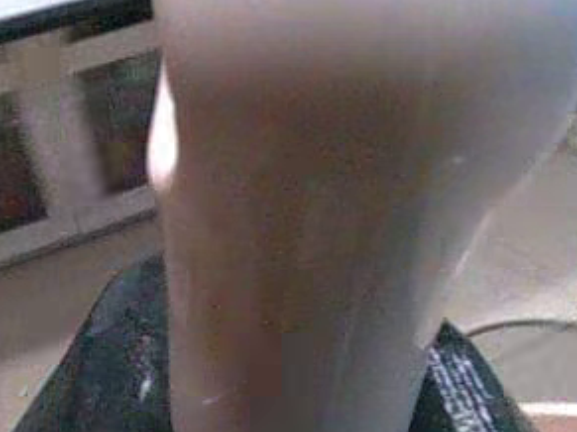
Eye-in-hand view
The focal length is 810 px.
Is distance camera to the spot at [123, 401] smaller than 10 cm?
yes
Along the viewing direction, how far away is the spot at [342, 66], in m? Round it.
0.05 m
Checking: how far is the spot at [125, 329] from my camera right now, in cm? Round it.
7 cm
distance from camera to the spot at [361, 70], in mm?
51 mm
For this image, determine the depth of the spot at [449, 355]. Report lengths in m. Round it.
0.07 m
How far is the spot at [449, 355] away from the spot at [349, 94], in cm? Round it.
3 cm
